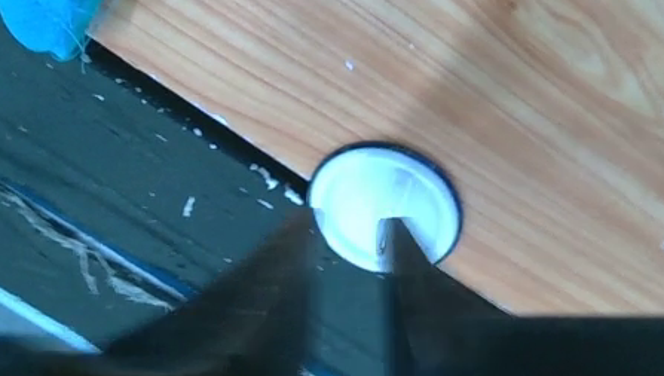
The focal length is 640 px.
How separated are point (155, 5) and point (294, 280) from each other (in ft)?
0.313

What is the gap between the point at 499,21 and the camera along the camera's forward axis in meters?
0.138

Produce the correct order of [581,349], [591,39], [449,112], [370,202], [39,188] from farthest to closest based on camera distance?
1. [39,188]
2. [370,202]
3. [449,112]
4. [591,39]
5. [581,349]

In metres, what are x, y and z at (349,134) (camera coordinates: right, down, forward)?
(0.005, -0.014, 0.168)

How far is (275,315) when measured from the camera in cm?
8.7

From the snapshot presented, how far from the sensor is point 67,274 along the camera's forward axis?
0.772 feet

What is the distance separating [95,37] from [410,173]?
93 mm

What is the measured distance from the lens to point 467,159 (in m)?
0.161

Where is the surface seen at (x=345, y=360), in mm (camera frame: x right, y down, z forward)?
(5, 58, 219)

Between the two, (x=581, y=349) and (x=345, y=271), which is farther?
(x=345, y=271)

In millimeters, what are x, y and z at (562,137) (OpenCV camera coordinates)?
(55, -12, 149)

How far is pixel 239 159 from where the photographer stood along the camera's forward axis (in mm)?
186

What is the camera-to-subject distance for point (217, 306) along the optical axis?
9.1 cm

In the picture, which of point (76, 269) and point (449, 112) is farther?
point (76, 269)

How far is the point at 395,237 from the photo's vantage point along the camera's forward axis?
12.2cm

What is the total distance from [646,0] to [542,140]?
40mm

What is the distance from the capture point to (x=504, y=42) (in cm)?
14.0

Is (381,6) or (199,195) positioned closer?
(381,6)

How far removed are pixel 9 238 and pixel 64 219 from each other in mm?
29

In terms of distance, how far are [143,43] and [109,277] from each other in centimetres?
9.3

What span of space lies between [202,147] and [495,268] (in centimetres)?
9.0

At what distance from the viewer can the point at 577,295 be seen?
17.4 centimetres

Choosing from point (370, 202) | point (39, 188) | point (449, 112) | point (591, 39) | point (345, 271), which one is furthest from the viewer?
point (39, 188)
